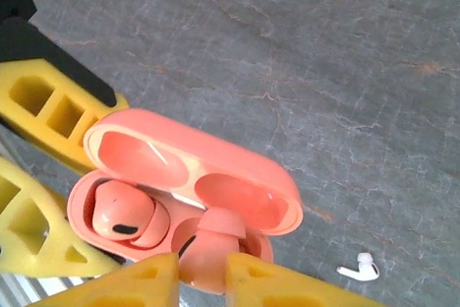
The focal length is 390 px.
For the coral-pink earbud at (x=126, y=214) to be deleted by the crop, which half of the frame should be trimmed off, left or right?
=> left
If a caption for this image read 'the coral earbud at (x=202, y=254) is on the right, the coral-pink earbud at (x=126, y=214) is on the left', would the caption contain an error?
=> no
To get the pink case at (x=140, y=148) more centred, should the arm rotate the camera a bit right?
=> no
